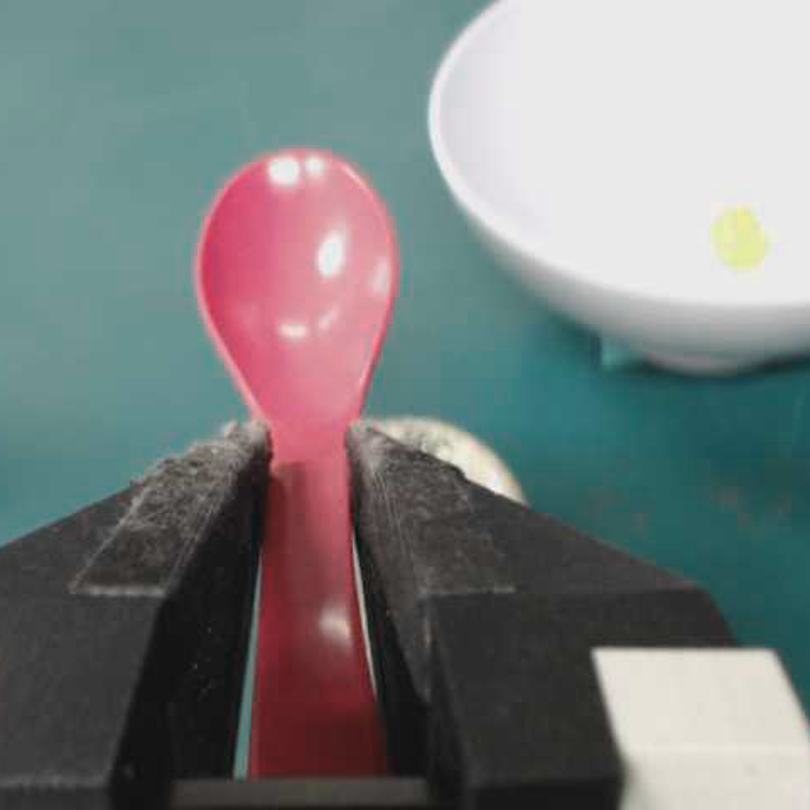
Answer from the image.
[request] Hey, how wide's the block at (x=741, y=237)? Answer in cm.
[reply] 1.5 cm
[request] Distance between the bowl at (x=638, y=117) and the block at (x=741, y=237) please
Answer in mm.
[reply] 54 mm
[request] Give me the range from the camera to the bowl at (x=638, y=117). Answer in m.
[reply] 0.347 m
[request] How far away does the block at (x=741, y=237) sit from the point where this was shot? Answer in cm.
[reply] 32.1 cm
